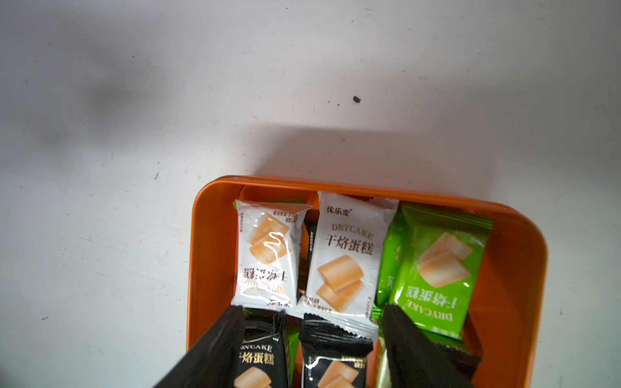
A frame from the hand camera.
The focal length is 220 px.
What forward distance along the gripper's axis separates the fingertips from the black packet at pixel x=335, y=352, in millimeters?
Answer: 22 millimeters
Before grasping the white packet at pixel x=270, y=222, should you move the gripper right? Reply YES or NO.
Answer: NO
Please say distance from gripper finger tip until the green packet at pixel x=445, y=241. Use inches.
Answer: 3.5 inches
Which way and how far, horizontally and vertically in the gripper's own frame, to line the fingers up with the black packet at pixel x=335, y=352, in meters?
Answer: right: 0.015 meters, down: 0.064 meters
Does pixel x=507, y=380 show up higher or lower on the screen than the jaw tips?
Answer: lower
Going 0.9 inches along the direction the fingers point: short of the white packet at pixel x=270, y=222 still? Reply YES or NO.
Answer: YES
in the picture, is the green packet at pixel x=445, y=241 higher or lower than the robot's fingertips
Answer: higher
